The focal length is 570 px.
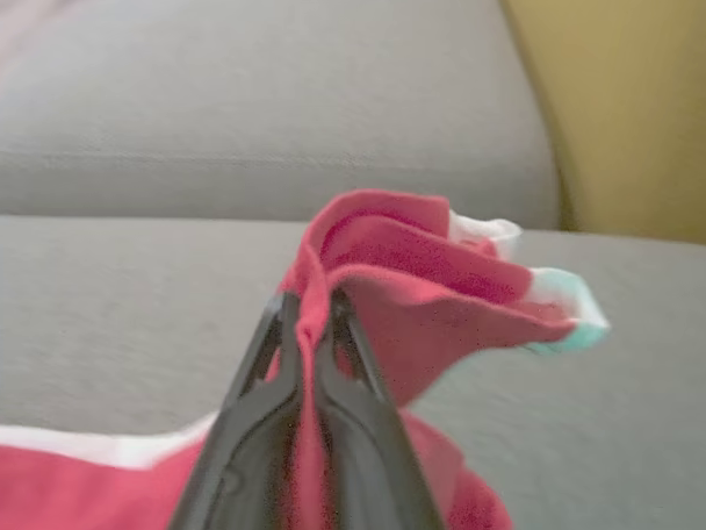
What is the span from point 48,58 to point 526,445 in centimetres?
58.2

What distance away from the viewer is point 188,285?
305 mm

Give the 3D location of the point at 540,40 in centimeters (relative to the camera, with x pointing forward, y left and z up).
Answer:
(68.2, -21.7, 26.2)

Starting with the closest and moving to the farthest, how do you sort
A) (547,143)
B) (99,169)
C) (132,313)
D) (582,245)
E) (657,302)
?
(132,313) < (657,302) < (582,245) < (99,169) < (547,143)

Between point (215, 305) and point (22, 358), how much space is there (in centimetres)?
9.5

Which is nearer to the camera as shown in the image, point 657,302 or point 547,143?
point 657,302

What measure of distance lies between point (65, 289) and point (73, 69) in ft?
1.12

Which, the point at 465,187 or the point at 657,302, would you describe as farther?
the point at 465,187

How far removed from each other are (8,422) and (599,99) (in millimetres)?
510

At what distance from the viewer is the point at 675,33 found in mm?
421

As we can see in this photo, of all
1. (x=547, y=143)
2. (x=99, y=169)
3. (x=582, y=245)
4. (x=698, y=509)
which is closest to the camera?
(x=698, y=509)

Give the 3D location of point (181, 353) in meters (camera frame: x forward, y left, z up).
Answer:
(0.264, 0.081, -0.042)

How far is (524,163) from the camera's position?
49.5 cm

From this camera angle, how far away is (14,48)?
144.2 cm

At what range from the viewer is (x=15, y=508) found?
0.17 meters

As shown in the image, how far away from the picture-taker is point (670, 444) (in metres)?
0.25

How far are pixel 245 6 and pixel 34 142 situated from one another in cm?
28.4

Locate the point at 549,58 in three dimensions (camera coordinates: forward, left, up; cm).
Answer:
(64.4, -21.4, 22.6)

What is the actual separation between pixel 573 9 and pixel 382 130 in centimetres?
26.7

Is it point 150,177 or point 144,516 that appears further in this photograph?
point 150,177

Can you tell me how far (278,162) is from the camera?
1.551ft

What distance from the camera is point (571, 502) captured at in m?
0.23

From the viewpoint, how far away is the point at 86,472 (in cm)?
18.2
